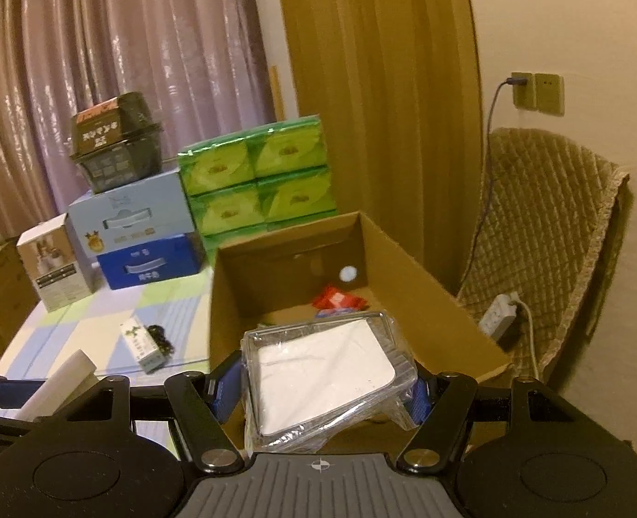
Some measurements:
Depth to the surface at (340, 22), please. 67.1 centimetres.
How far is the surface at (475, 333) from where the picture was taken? 24.8 centimetres.
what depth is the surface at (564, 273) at 55.9 centimetres.
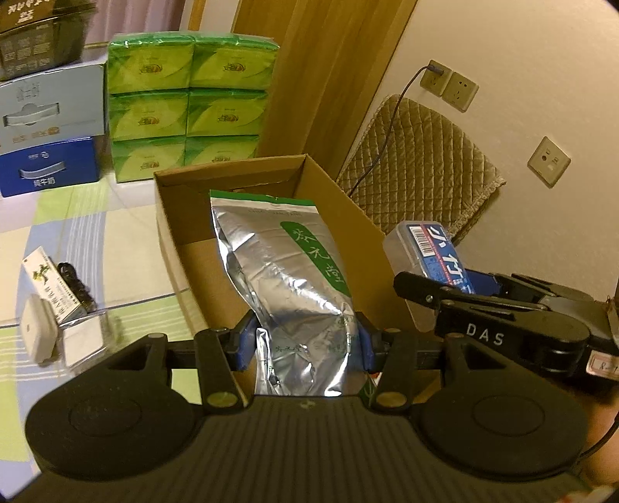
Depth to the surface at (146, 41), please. 27.8 centimetres.
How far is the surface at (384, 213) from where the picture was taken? 80.3 centimetres.
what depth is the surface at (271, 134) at 77.2 centimetres.
